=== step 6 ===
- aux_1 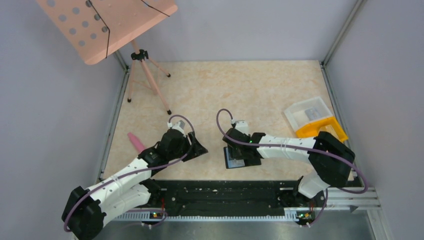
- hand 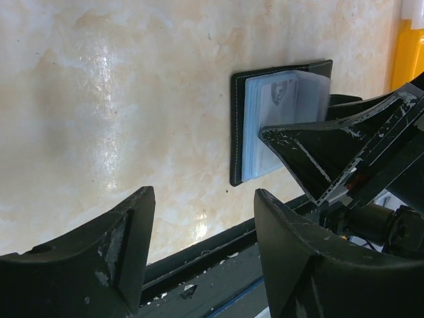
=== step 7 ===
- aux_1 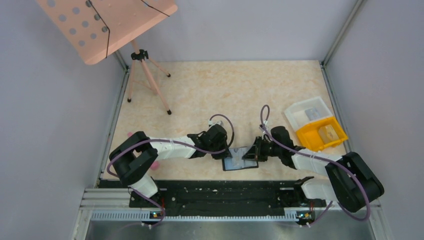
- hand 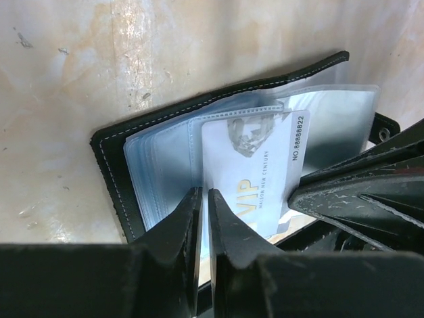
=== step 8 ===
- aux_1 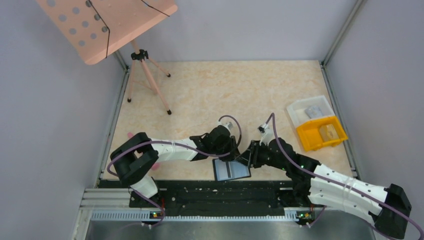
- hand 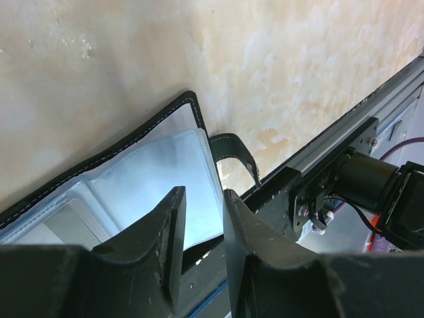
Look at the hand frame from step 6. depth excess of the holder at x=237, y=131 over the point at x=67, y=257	191 millimeters
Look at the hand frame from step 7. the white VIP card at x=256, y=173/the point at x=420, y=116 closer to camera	The white VIP card at x=256, y=173
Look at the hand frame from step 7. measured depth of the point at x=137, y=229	90 millimeters
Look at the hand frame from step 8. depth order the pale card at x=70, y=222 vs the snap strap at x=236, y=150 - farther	The snap strap
